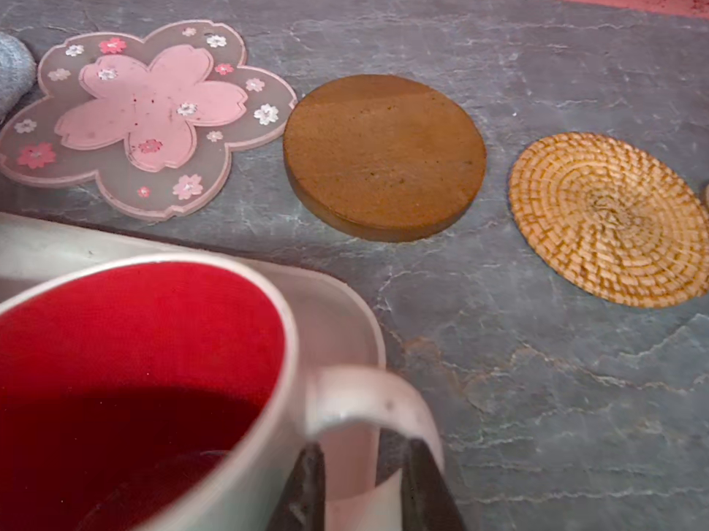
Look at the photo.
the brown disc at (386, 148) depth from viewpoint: 26.5 centimeters
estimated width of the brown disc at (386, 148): 10.7 centimeters
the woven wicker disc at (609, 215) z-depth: 25.8 centimeters
